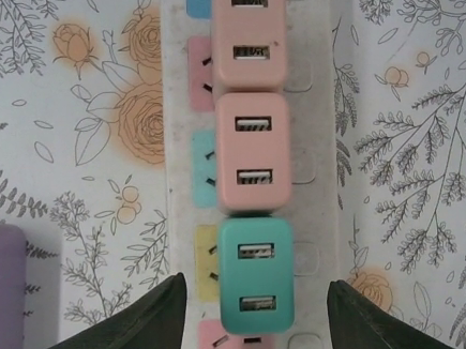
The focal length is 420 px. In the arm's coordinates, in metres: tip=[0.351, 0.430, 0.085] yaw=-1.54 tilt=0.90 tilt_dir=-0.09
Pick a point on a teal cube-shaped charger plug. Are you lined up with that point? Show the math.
Teal cube-shaped charger plug: pixel (255, 245)
Going straight down, the gripper lands at: (256, 287)
Error right in the image ≈ -0.002 m
Error up in the image ≈ 0.015 m
Image right, in the arm's axes = (cos(yaw), sin(yaw)) = (cos(-1.54), sin(-1.54)) = (0.031, -1.000)
Image up, in the arm's axes = (-sin(yaw), cos(yaw)) = (1.000, 0.031)
Move = error right × image right + error up × image up = -0.002 × (0.031, -1.000) + 0.015 × (1.000, 0.031) = (0.015, 0.002) m
New position = tip + move = (0.351, 0.430) + (0.015, 0.002) = (0.366, 0.432) m
Length of the move = √(0.015² + 0.002²) = 0.015 m
Lined up (within 0.02 m)? 0.015 < 0.02, so yes
